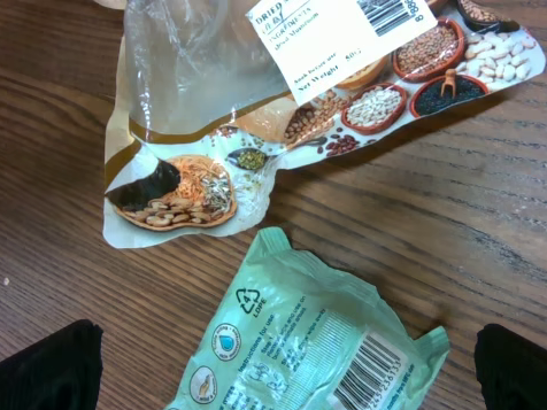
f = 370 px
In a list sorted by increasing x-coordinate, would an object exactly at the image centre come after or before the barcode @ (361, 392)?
Before.
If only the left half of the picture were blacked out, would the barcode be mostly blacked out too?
No.
